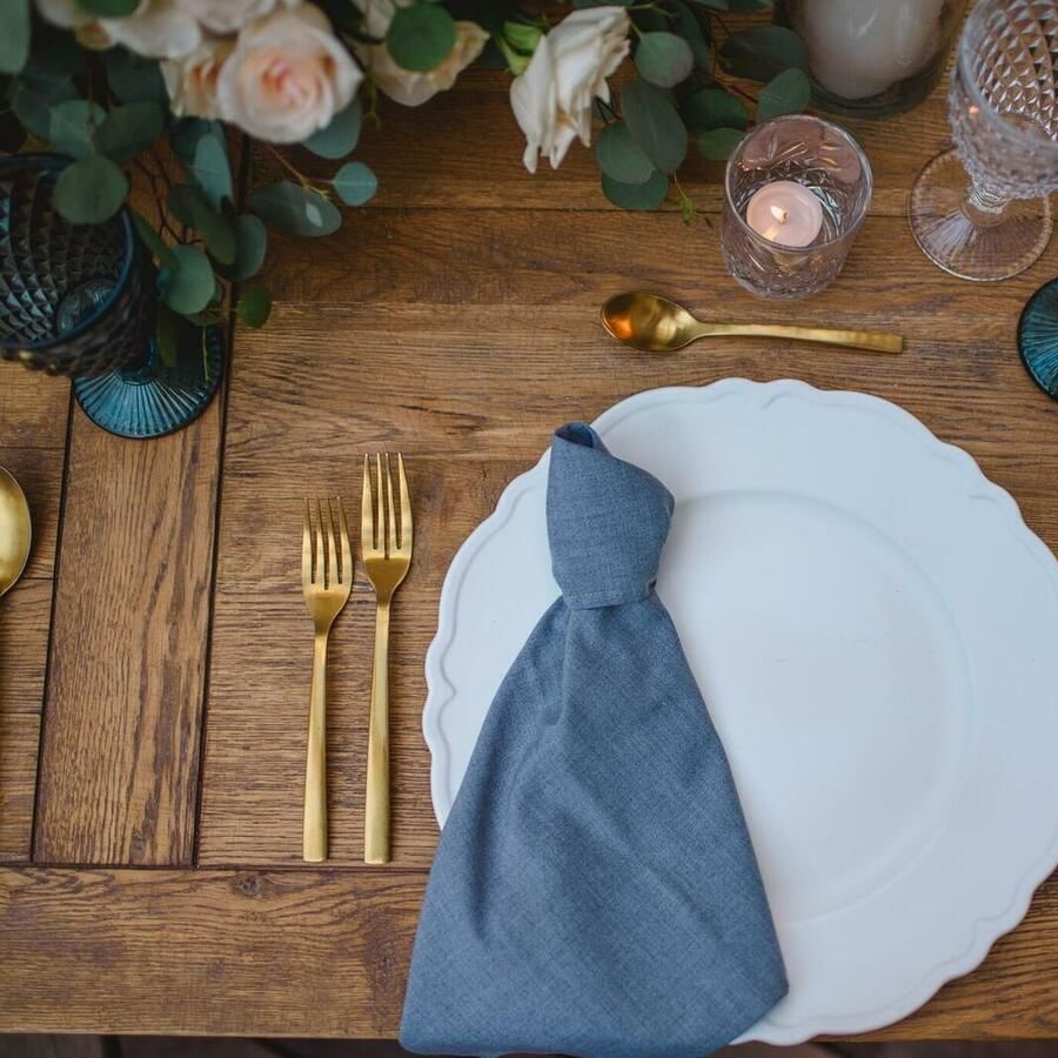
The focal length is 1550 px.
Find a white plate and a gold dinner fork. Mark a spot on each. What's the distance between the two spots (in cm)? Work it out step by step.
White plate: at (830, 673), depth ≈ 75.9 cm
Gold dinner fork: at (386, 583), depth ≈ 76.7 cm
Gap across the image ≈ 22.3 cm
Depth gap = 76.7 − 75.9 = 0.8 cm
Total distance = √(gap across the image² + depth gap²) = √(22.3² + 0.8²) = 22.3 cm
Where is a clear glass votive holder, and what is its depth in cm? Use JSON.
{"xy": [795, 207], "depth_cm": 80.5}
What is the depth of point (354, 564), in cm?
77.6
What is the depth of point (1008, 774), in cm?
74.4
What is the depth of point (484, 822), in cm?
72.2
